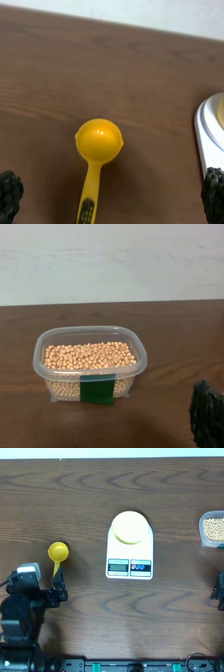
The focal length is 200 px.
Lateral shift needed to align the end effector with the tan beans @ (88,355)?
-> 0.2 cm to the right.
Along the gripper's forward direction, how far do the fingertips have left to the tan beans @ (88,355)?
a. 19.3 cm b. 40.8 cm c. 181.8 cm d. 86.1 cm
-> a
